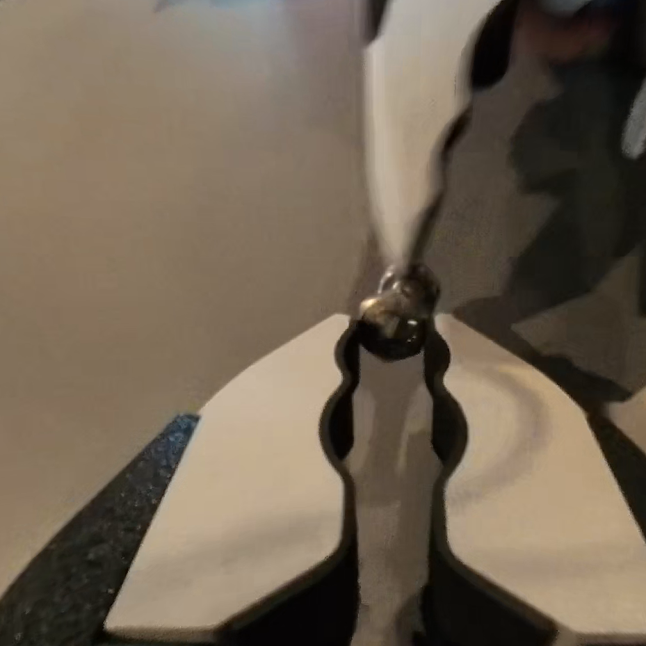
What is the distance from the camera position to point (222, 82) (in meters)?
0.285

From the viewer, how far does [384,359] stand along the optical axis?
5.25 inches

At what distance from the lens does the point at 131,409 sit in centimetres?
20.2

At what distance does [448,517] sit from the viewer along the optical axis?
0.073m

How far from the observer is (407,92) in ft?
0.438

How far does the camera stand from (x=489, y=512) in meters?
0.073

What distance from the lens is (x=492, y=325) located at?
173 millimetres

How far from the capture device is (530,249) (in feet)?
0.598
